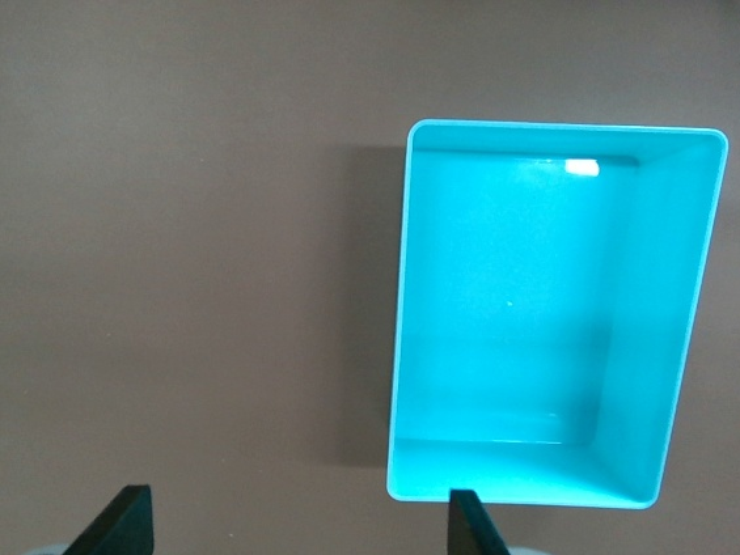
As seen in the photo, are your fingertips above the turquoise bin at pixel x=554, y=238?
No.

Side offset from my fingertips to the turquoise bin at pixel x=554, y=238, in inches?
About 8.8 inches to the right, I think.

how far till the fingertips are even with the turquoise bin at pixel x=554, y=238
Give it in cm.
Roughly 33.6 centimeters ahead of the tips.

